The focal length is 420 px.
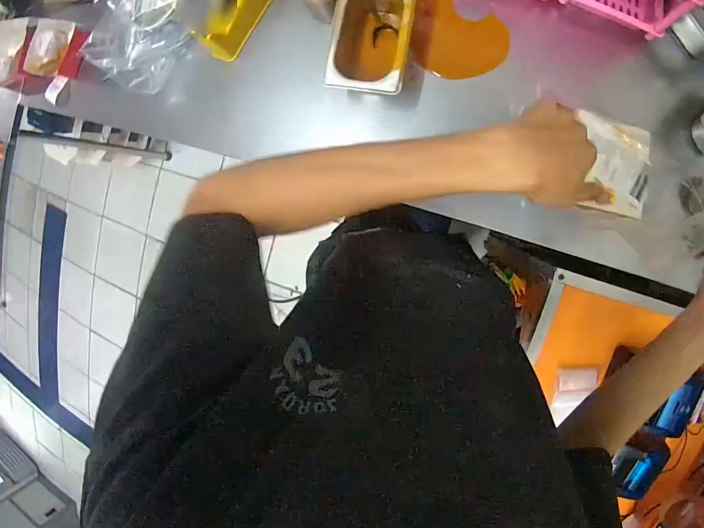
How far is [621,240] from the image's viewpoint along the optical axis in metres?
0.54

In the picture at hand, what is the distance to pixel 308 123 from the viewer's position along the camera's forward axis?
657mm

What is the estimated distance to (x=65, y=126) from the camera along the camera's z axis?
3.573 ft

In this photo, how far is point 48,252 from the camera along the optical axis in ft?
5.90

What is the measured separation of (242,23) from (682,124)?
2.559 feet

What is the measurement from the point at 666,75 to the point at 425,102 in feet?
1.51

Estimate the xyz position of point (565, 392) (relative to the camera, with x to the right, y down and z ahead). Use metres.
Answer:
(0.348, 0.220, 0.597)

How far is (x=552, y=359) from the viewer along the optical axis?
606 millimetres

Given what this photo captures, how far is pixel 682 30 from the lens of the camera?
45.6cm

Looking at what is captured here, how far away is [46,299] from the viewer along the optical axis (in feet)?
6.07

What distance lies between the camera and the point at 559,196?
29.6cm

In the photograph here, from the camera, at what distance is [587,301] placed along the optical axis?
0.59 metres

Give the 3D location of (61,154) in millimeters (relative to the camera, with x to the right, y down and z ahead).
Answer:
(-1006, -347, 1132)

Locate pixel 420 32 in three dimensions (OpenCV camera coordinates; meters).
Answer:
(0.107, -0.366, 0.579)
